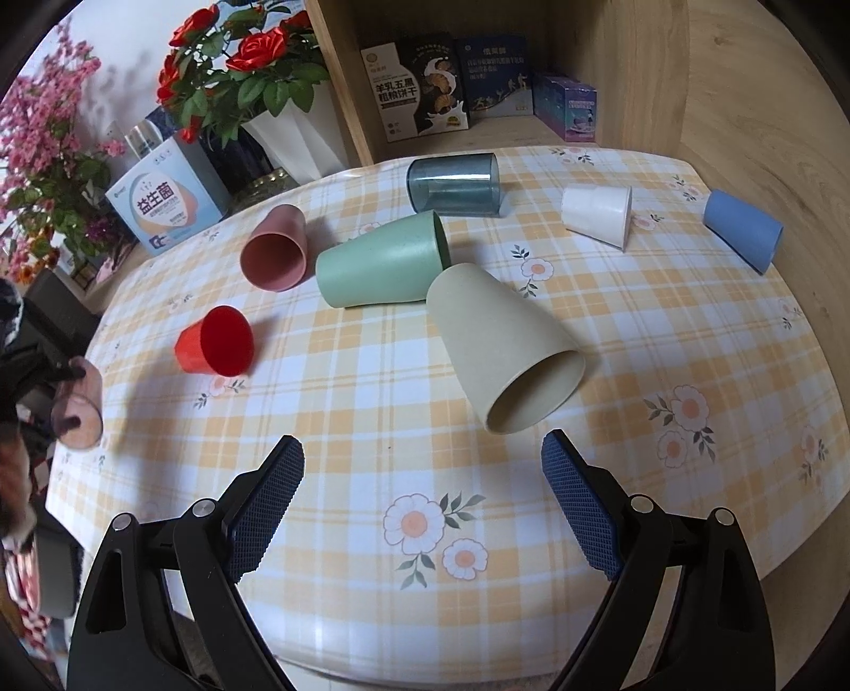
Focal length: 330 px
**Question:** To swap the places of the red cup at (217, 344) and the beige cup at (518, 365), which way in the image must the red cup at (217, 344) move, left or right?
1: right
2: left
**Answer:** 1

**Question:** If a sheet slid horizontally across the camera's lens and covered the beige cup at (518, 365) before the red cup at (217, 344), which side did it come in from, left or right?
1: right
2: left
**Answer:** 1

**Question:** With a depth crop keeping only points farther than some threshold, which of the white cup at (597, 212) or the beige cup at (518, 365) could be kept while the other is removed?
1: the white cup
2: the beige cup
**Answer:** 1

